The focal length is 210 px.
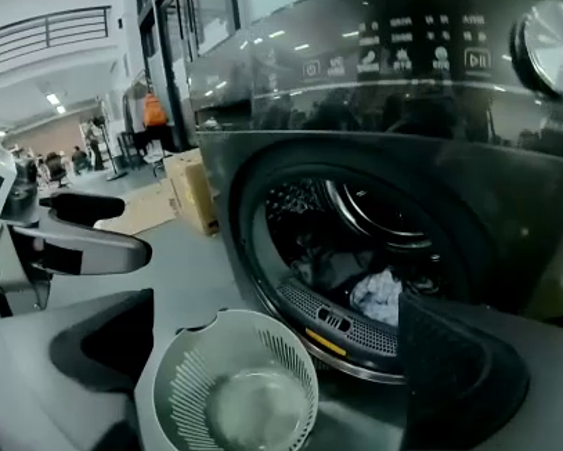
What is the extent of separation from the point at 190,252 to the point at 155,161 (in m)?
2.332

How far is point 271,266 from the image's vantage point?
48.9 cm

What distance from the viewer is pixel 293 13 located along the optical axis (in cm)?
13.9

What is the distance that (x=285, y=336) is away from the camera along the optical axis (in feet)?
1.563

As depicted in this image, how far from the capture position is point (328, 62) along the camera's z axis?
0.147 m

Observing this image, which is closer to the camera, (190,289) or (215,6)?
(190,289)

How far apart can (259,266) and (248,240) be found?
7.1 centimetres

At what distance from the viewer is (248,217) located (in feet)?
1.291

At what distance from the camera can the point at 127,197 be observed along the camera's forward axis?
2059 mm

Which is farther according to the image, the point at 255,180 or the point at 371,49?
the point at 255,180

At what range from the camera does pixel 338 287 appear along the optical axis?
0.520 meters

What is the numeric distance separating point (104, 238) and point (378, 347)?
443 millimetres

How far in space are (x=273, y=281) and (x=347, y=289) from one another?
0.202 metres

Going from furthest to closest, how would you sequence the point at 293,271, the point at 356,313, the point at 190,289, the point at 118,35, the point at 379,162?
the point at 118,35 > the point at 190,289 > the point at 293,271 > the point at 356,313 > the point at 379,162

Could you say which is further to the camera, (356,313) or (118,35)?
(118,35)

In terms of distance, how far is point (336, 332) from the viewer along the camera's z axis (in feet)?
1.347

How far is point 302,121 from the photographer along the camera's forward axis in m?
0.194

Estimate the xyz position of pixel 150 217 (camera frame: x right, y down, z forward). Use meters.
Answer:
(-1.106, -0.041, 1.580)

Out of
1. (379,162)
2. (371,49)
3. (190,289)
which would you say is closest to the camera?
(371,49)

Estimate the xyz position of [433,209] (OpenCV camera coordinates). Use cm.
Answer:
(13.6, -1.1, 16.3)

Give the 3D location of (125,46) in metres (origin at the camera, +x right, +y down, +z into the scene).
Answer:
(-2.707, -2.993, 2.238)

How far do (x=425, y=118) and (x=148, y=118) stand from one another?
303.2cm

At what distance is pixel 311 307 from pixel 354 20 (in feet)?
1.597
